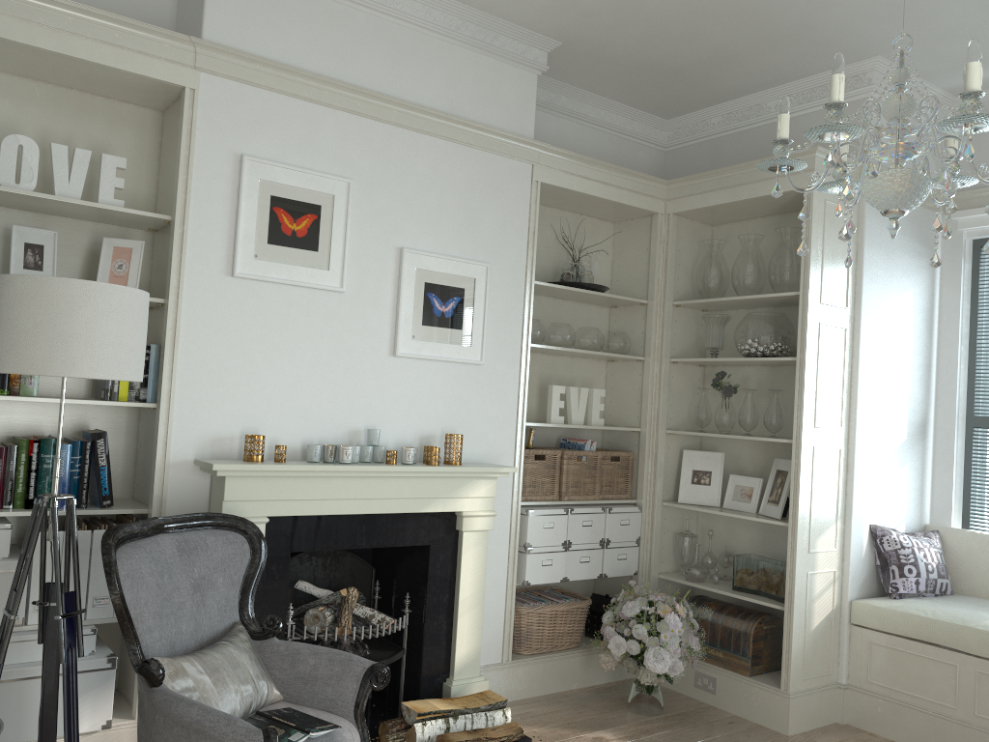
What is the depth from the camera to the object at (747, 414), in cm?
464.6
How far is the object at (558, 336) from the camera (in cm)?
470.8
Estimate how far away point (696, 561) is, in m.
4.648
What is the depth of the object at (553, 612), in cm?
467.5
